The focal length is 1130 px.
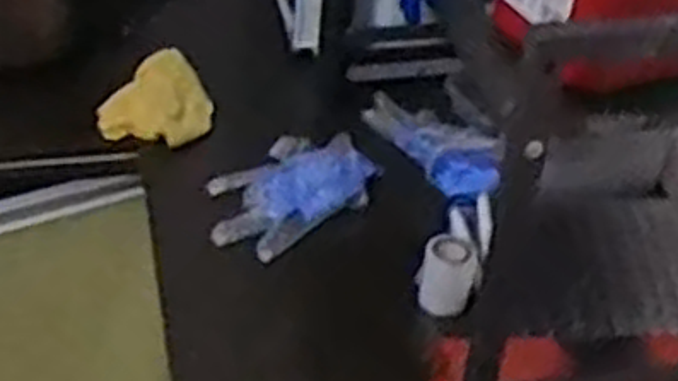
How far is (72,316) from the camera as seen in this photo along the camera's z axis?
1421 mm

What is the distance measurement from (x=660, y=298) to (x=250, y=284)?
1.284ft

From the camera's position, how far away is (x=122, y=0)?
4.519 feet

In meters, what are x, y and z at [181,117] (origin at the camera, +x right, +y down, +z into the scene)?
(-0.181, -0.084, 1.284)

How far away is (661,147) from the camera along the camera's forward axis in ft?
3.993

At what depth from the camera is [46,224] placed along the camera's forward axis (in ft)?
4.271

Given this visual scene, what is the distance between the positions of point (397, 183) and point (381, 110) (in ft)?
0.349

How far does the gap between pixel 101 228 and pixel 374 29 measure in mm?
398

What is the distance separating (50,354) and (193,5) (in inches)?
19.47

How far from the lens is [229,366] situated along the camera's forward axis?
1039mm

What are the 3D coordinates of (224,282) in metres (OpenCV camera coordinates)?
(-0.113, 0.090, 1.104)

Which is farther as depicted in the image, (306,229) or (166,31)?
(166,31)

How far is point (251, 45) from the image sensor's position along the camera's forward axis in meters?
1.326

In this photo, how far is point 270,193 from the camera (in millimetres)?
1171

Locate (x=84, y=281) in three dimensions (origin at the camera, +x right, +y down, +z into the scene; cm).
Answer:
(-31.6, 11.2, 138.5)

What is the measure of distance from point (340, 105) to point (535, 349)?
1.487 feet

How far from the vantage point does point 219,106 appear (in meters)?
1.310

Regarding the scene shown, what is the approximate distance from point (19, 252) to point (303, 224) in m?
0.378

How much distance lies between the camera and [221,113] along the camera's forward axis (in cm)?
130.6
